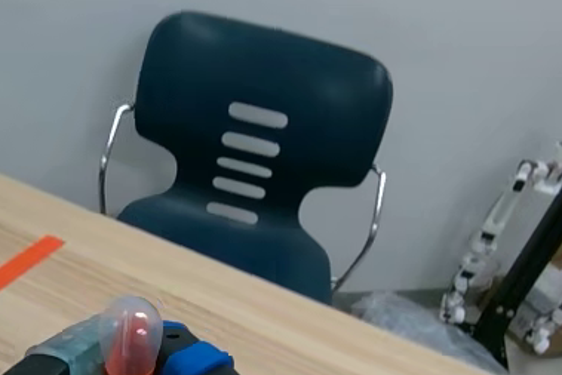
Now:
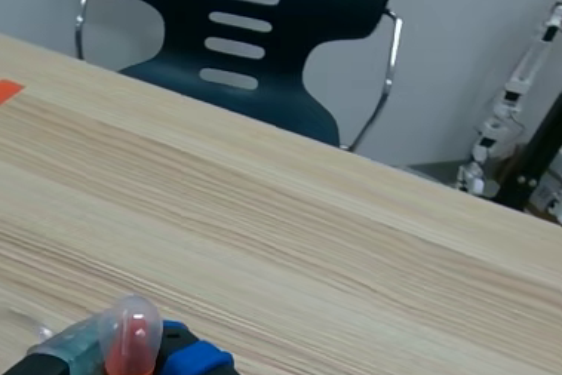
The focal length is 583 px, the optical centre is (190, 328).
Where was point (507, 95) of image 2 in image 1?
[484, 235]
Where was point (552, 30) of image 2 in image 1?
[520, 183]
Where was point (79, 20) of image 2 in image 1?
[103, 160]
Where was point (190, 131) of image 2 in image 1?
[203, 287]
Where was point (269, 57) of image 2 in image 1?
[269, 196]
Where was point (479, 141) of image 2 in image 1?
[460, 273]
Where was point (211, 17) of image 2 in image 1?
[219, 161]
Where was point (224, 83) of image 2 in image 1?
[228, 217]
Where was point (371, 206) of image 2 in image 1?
[352, 360]
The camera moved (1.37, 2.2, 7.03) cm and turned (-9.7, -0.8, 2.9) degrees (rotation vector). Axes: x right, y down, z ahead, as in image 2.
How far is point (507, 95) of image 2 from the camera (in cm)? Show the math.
In image 1: (484, 235)
Lens distortion: too large to triangulate
Depth ≈ 148.9 cm
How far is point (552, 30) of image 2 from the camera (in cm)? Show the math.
In image 1: (520, 183)
Lens distortion: too large to triangulate
Depth ≈ 136.1 cm
